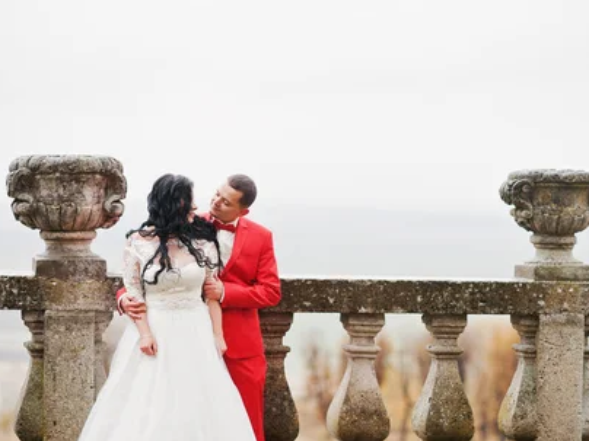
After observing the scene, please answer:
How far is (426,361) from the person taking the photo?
111 ft

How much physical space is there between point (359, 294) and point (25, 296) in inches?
68.3

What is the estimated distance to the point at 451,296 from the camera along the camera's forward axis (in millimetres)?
6724

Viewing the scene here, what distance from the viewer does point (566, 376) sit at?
22.5 feet

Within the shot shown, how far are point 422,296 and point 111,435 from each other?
6.04ft

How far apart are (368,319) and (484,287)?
663 mm

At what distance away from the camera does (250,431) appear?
19.7ft

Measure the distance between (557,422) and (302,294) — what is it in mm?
1617

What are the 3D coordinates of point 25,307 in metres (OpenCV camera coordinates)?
(-1.38, 0.45, 6.44)

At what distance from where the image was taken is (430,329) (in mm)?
6803

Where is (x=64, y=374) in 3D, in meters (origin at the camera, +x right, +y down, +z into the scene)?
(-1.18, 0.80, 6.45)

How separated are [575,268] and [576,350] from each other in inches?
17.8

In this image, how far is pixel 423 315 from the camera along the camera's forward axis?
22.2ft

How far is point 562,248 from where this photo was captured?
274 inches

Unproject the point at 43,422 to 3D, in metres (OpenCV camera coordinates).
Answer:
(-1.31, 1.05, 6.51)

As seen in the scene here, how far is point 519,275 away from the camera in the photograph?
703 centimetres

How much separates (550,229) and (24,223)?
2.82 m

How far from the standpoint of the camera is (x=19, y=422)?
6523mm
